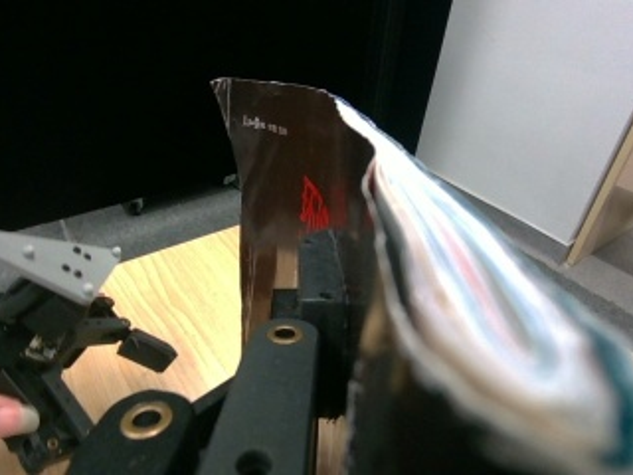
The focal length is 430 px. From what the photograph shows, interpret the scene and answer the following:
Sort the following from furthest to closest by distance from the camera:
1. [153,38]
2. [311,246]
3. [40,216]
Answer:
[40,216] → [153,38] → [311,246]

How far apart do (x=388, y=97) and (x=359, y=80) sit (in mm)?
128

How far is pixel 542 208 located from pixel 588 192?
0.159 m

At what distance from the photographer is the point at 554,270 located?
4.823ft

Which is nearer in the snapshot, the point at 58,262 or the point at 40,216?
the point at 58,262

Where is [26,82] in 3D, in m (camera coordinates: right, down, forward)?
(-0.776, -0.416, 1.118)

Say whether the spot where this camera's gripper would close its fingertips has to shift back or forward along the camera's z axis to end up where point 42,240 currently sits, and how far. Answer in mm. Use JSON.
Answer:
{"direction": "forward", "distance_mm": 111}

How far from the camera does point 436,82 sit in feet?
5.560

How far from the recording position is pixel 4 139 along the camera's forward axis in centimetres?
116.4

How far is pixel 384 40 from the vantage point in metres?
1.411

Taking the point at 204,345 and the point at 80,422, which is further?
the point at 204,345

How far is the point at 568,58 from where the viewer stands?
1297 mm

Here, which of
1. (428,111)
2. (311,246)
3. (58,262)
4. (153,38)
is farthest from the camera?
(428,111)

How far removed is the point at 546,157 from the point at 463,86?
0.399 metres

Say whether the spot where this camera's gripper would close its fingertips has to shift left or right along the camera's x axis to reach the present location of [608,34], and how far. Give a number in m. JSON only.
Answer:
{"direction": "right", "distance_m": 0.798}

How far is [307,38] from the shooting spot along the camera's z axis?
5.029 feet

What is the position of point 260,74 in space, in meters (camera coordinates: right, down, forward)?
(-0.201, -0.582, 1.524)

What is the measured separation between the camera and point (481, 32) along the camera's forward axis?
148.2cm

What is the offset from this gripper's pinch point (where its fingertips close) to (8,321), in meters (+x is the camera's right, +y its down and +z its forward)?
(-0.171, 0.039, 0.112)

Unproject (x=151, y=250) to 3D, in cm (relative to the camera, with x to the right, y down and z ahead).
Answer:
(-58.2, 4.5, 149.5)

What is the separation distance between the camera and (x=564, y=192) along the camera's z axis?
1.444 metres

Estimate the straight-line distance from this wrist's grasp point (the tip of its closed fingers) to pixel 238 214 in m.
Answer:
1.620

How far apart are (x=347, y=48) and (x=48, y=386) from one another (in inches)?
61.20

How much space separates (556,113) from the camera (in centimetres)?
137.7

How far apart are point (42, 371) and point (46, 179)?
50.61 inches

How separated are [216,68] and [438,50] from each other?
2.355 ft

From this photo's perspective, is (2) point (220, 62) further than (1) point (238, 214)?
No
